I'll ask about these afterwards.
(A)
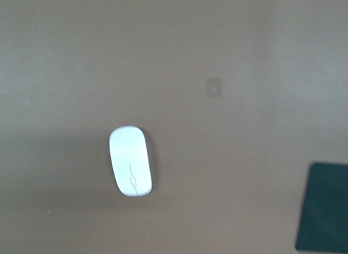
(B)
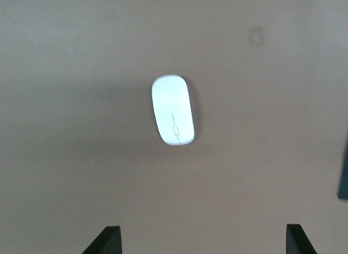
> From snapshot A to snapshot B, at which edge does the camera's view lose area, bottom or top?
top
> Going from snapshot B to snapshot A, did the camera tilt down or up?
up
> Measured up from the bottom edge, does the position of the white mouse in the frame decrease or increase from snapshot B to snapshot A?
decrease
